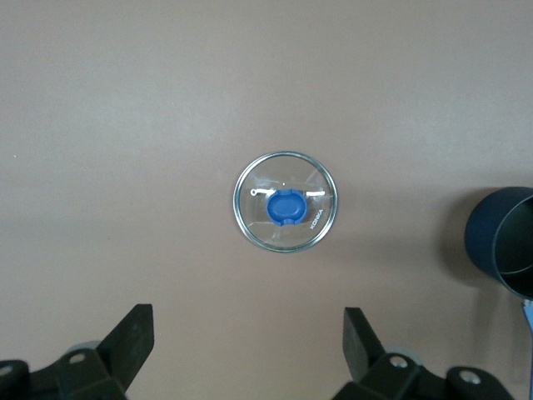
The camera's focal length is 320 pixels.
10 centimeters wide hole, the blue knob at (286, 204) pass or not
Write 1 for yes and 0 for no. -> 1
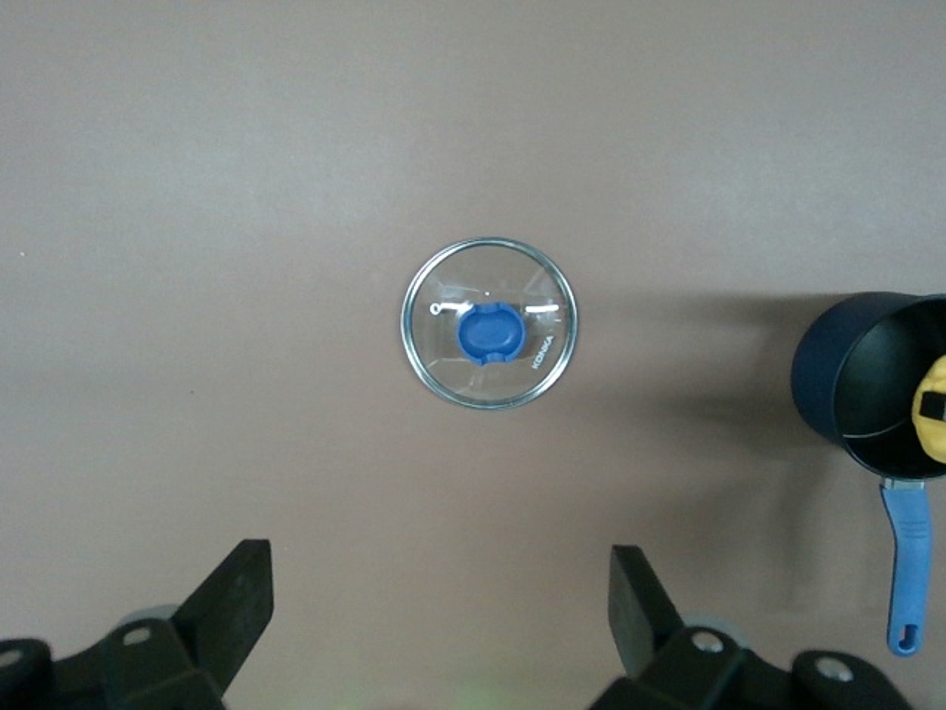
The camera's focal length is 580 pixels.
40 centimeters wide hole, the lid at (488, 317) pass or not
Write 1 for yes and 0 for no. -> 1
